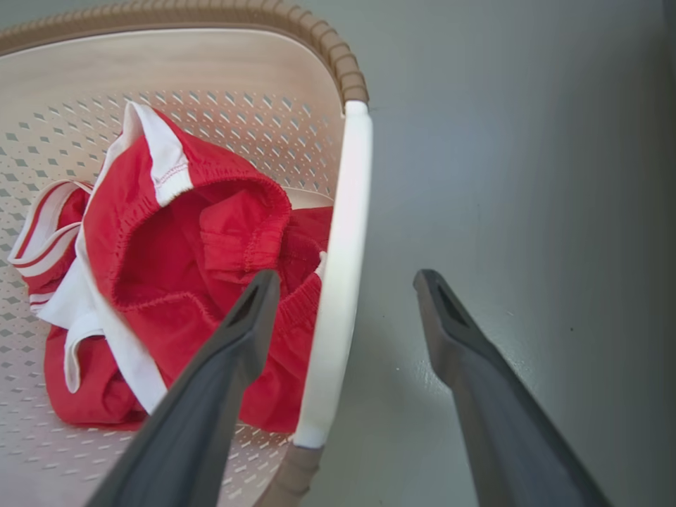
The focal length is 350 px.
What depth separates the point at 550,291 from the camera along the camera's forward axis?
0.225 metres

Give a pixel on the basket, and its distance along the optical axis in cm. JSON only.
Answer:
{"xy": [95, 64], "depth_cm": 18.7}

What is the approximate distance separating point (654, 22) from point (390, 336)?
330mm

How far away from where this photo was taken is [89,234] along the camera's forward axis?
8.03 inches

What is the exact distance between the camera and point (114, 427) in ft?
0.683

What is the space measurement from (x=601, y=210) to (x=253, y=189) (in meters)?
0.230

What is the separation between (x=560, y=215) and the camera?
0.237 metres

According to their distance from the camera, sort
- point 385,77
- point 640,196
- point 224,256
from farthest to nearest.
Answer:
point 385,77
point 640,196
point 224,256

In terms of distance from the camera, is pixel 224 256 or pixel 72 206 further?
pixel 72 206

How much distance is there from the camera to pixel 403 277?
24.5 centimetres

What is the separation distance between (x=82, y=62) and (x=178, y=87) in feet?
0.182

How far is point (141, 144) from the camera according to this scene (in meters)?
0.192

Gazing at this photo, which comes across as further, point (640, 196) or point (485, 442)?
point (640, 196)

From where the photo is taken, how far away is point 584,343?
0.212 metres

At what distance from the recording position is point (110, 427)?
0.209m

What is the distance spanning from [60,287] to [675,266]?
1.380 feet

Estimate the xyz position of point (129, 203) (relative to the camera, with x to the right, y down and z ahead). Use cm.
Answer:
(-11.6, -2.8, 18.7)

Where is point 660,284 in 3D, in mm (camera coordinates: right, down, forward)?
(201, 19, 211)
